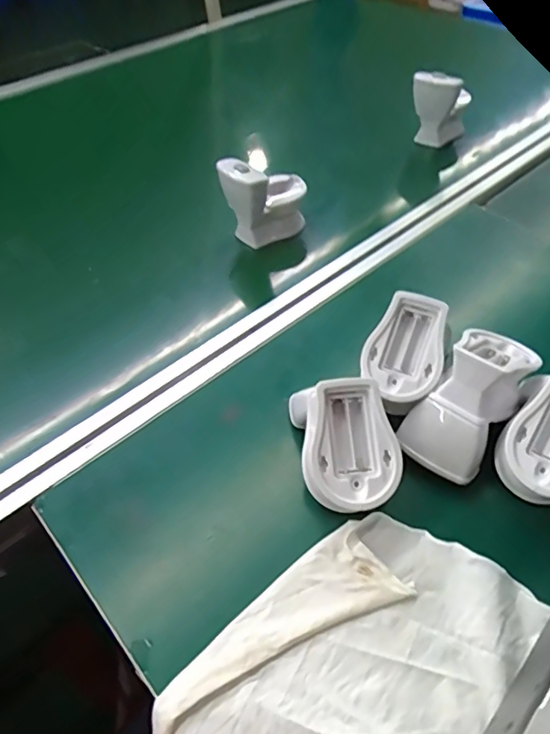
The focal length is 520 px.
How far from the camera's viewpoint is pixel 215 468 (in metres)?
0.555

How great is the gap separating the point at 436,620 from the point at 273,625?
0.107 m

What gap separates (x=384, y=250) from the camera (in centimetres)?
59.6

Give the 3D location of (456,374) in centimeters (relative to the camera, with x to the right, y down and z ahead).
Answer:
(13.6, 0.5, 38.6)

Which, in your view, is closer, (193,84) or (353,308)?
(353,308)

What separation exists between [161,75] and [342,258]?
30.02 inches

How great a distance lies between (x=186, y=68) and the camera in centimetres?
112.2

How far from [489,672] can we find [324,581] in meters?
0.112

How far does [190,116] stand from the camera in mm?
1241

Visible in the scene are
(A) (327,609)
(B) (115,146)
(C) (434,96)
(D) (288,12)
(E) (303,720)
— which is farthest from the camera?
(D) (288,12)

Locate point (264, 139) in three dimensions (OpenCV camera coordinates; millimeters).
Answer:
(-28, -641, 1454)

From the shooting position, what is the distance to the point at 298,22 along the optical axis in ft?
4.321

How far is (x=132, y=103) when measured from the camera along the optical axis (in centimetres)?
105.0

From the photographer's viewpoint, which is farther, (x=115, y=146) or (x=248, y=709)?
(x=115, y=146)

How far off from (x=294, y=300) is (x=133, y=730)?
423mm

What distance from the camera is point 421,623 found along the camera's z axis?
33.9 centimetres

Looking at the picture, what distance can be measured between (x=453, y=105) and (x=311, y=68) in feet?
3.331

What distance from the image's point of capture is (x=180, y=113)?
1210 mm

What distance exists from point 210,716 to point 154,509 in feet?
0.828

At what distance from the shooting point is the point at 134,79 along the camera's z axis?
3.359ft

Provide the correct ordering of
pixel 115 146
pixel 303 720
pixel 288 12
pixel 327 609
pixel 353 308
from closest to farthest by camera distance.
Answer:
pixel 303 720 < pixel 327 609 < pixel 353 308 < pixel 115 146 < pixel 288 12

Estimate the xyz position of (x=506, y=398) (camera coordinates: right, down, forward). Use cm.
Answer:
(17.7, 2.4, 39.5)

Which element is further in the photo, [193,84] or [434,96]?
[193,84]
